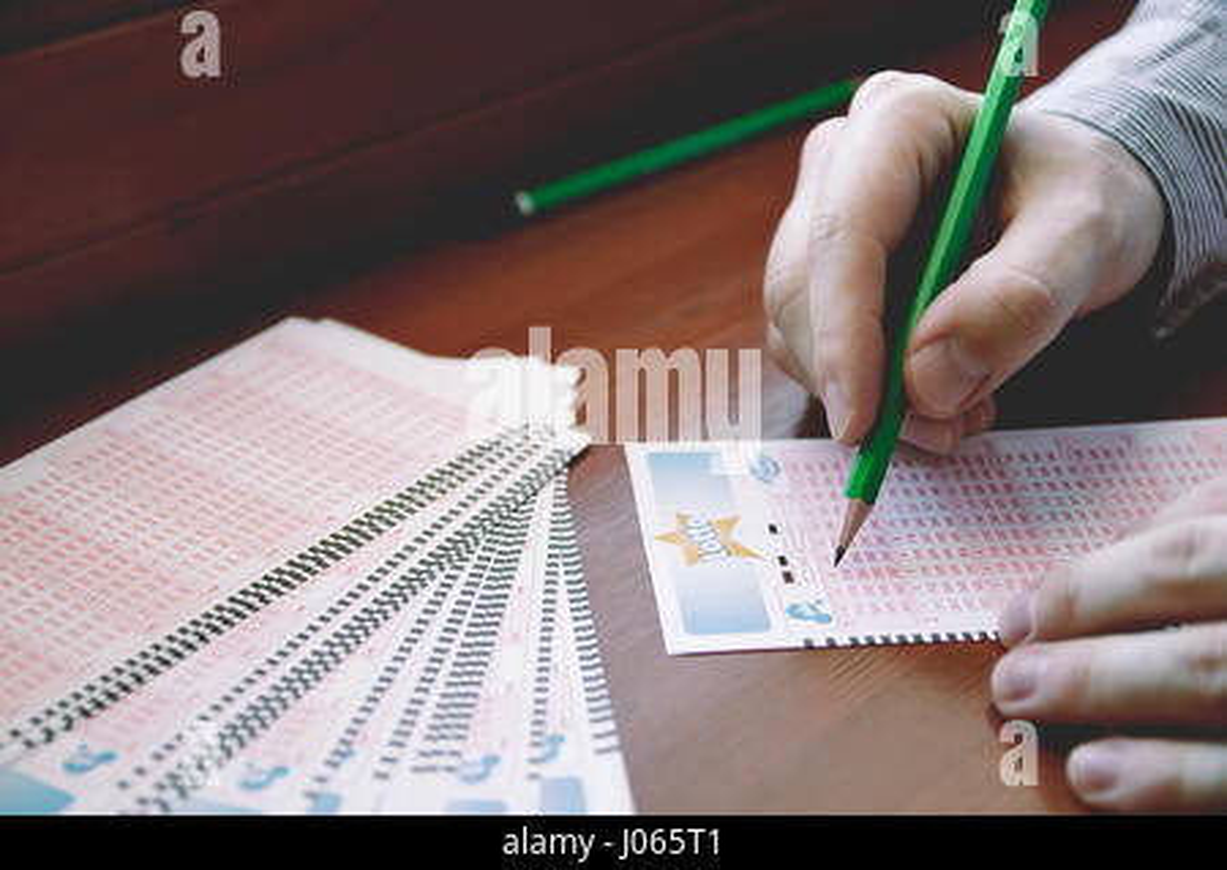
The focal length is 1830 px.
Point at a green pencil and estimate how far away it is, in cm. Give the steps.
Position in the image: (683, 148)
Endpoints: (516, 205), (860, 80)
Apparent size = √((860 - 516)² + (205 - 80)²) = 366 px
Actual size ≈ 11.0 cm
Depth = focal length · actual size / apparent size = 1830 · 11.0 / 366 = 55.0 cm
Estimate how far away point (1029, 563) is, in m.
0.396
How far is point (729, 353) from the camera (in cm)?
46.8
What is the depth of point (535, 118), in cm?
53.3
